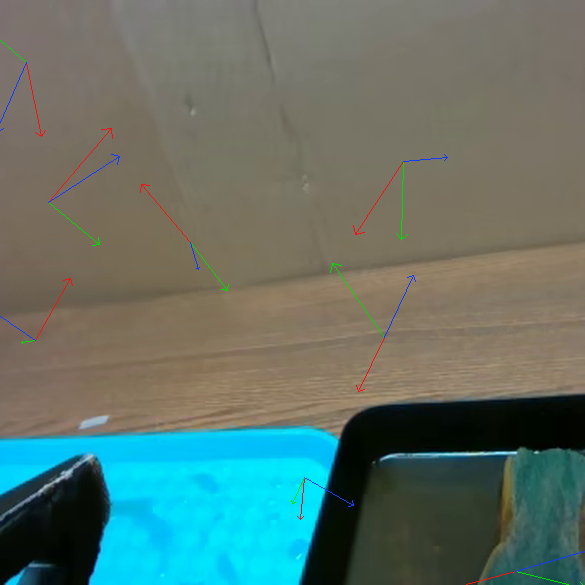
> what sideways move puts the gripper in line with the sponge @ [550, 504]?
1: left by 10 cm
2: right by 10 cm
2
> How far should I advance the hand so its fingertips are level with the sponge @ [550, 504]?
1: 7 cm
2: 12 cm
2
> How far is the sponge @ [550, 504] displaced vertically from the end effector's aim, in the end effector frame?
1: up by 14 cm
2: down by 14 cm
2
